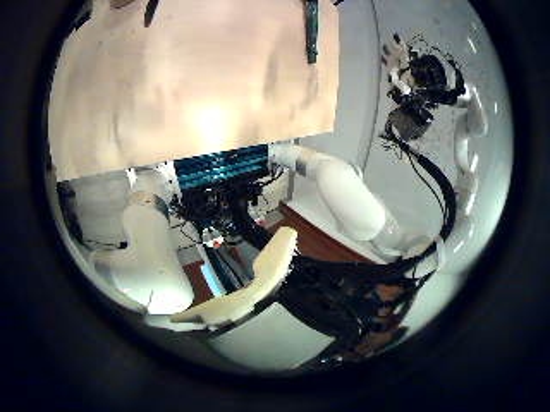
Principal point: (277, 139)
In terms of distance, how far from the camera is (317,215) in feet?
4.81

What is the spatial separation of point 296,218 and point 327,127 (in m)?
1.39

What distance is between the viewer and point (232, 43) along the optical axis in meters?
0.27

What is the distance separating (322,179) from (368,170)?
0.98 metres

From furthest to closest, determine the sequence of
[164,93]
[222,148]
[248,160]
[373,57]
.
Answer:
[373,57], [248,160], [222,148], [164,93]

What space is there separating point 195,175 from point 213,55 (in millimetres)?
333

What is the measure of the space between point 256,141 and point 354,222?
1.077ft

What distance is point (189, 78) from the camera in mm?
236

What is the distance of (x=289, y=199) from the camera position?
1.78m

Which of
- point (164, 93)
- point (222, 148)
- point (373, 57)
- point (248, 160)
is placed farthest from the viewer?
point (373, 57)

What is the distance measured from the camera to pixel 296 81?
0.44m

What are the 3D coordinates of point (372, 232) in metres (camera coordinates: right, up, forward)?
(0.186, -0.183, 0.179)

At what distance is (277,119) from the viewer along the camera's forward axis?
43.0 cm

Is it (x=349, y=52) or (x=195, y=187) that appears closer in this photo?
(x=195, y=187)

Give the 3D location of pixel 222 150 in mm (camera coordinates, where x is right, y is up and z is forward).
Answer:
(-144, -29, 330)

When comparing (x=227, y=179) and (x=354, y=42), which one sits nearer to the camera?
(x=227, y=179)

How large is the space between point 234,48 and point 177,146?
27.5cm

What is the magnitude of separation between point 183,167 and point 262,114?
0.28 meters

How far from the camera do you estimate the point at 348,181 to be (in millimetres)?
256

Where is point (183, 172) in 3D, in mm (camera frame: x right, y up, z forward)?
(-271, -96, 318)

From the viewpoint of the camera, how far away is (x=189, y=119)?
260 mm

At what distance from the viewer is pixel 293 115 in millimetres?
475

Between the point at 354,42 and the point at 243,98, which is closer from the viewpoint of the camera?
the point at 243,98
